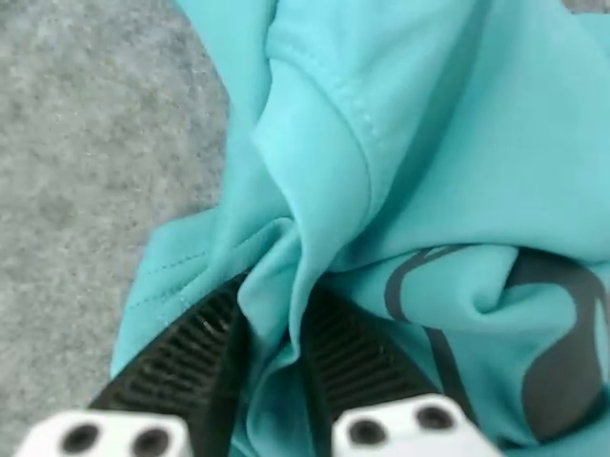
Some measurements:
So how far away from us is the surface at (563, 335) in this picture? 10.9 cm.
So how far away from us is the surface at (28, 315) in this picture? 12.6 cm.
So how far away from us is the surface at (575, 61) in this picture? 10.9 cm.
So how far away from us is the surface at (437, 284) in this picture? 11.2 cm.
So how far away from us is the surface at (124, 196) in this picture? 12.9 cm.
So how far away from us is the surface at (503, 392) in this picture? 11.4 cm.
